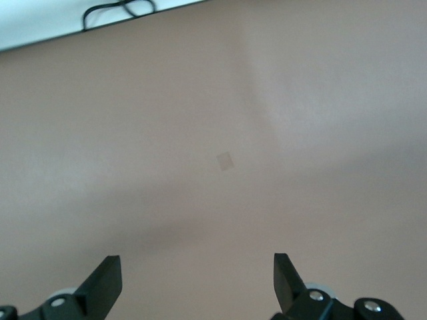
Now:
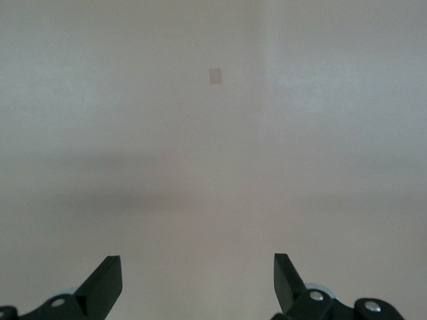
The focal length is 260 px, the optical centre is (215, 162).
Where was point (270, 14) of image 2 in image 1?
[267, 84]
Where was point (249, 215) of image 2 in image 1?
hidden
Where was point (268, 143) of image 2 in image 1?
[306, 216]
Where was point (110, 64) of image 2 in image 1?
[113, 184]
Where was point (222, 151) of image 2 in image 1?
[258, 241]
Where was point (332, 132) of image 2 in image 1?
[373, 184]
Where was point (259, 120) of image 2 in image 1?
[289, 195]
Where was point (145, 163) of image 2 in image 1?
[178, 278]
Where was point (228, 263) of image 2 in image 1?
out of view
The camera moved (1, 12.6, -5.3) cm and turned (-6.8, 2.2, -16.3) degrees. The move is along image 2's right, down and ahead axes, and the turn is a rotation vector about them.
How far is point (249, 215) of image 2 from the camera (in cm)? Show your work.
Same point in image 1: hidden, so can't triangulate
Depth ≈ 57.5 cm
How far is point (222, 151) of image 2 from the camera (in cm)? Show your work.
Same point in image 1: (258, 241)
Lens distortion: small
With the camera's turn undone = (258, 241) rotated by (6.8, -2.2, 16.3) degrees = (228, 216)
Parallax in y = 216 − 151 = 65 px
Pixels from centre = 216 − 162 = 54 px
Depth = (focal length × move down − pixels from centre × move ahead) ÷ parallax = (260 × 12.6 − 54 × (-5.3)) ÷ 65 = (3276 − (-286.2)) ÷ 65 = 3562.2 ÷ 65 = 54.8 cm
